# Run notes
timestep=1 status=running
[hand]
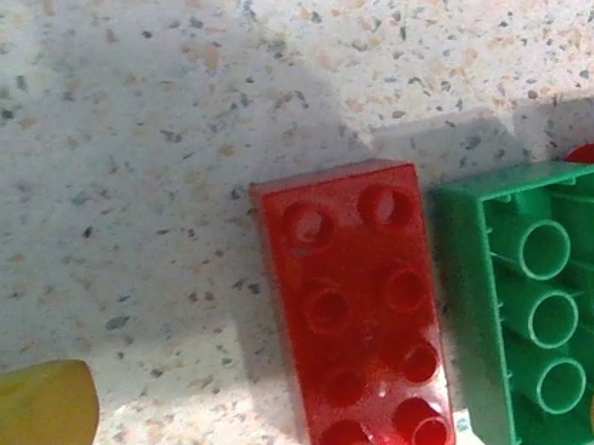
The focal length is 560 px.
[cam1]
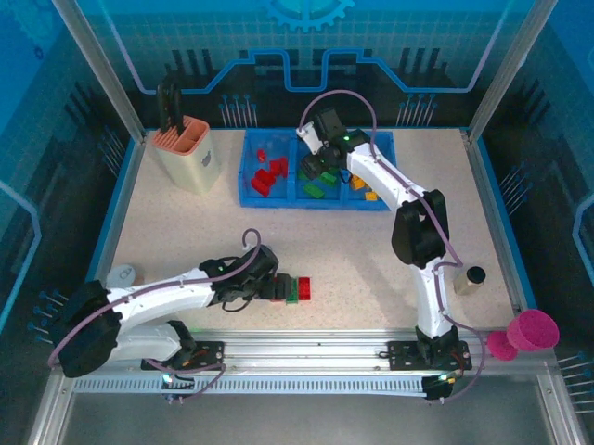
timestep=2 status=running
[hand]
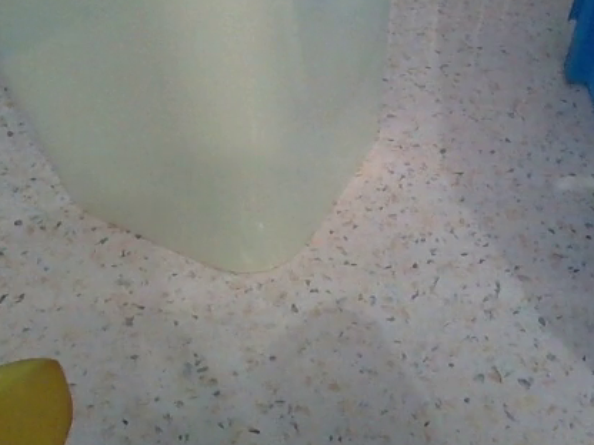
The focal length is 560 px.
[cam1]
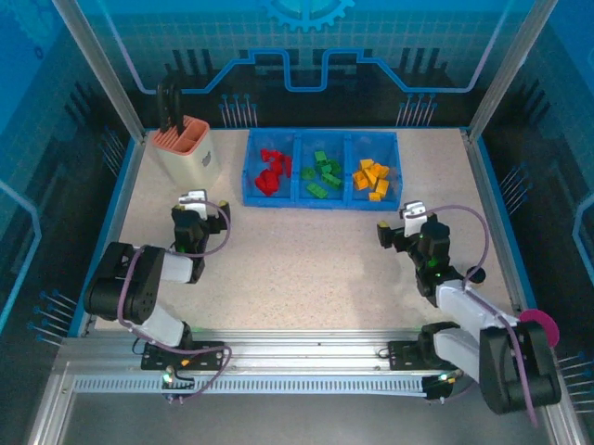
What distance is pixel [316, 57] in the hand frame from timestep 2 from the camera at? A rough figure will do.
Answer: 170 mm
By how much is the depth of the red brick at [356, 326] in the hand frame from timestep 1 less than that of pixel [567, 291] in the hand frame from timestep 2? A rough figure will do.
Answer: 92 mm
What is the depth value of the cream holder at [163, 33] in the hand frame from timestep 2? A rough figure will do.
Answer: 144 mm
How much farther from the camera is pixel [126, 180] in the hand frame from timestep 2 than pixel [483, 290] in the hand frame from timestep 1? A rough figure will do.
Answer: 91 mm
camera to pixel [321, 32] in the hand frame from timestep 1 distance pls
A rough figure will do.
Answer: 120 mm
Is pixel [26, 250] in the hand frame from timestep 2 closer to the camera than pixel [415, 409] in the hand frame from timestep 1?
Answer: No
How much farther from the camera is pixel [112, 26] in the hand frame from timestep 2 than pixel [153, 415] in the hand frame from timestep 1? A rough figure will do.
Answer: 26 mm
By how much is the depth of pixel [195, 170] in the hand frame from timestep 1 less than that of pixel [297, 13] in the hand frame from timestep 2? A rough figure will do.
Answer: 32 mm
